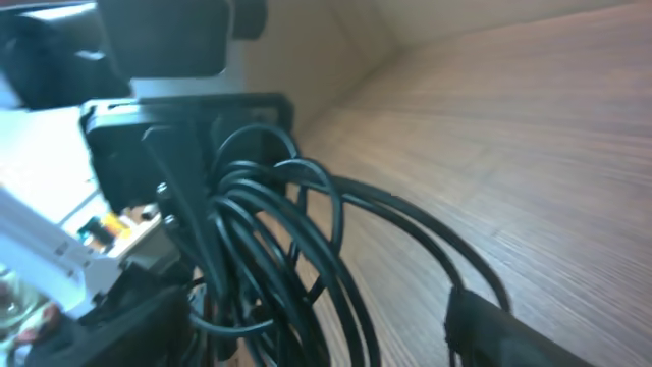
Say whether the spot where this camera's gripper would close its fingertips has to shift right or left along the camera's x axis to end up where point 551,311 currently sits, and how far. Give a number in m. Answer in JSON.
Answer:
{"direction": "right", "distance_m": 0.164}

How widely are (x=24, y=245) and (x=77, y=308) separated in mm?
83

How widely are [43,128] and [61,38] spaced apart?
2.389 meters

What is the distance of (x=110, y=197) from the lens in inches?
6.36

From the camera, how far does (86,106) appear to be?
146mm

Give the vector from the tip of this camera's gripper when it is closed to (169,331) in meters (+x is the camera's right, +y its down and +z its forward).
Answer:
(-0.038, 0.002, -0.013)

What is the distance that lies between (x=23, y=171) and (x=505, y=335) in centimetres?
270.0

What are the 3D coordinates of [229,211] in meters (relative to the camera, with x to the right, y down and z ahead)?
(-0.035, 0.011, 0.126)

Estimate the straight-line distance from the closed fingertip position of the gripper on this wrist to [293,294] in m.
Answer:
0.018

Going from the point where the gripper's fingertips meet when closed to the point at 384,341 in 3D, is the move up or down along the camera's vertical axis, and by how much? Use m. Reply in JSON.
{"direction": "down", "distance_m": 0.110}

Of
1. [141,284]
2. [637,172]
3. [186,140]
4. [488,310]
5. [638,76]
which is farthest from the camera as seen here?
[141,284]

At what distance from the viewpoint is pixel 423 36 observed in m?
0.832

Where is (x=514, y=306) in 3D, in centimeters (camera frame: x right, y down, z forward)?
(14.8, 9.5, 25.2)

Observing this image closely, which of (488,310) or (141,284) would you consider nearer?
(488,310)

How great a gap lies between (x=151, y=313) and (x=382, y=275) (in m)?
0.315

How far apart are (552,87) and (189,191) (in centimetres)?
45.3

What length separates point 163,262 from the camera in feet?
6.882

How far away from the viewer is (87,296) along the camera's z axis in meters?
0.352

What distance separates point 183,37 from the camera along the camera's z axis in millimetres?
123

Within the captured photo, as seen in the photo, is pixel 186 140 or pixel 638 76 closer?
pixel 186 140

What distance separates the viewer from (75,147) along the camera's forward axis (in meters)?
2.067

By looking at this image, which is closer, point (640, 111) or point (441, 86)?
point (640, 111)

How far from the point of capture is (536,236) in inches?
11.10

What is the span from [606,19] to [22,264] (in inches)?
29.48

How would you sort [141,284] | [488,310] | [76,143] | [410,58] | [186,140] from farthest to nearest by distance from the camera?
[76,143]
[410,58]
[141,284]
[186,140]
[488,310]

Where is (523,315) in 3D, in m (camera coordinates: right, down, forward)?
(0.149, 0.099, 0.244)

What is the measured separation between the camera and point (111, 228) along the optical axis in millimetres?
2021
